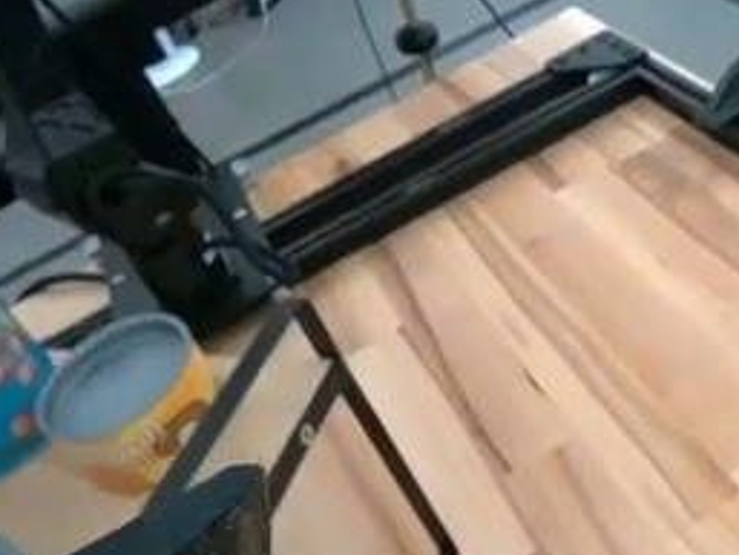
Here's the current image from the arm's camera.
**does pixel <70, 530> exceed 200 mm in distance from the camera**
yes

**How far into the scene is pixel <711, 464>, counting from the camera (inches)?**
17.1 in

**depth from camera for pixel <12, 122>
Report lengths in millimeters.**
608 mm

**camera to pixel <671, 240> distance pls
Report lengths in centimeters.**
56.8 cm

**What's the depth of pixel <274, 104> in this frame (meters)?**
3.014 m

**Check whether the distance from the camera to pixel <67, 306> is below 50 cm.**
no

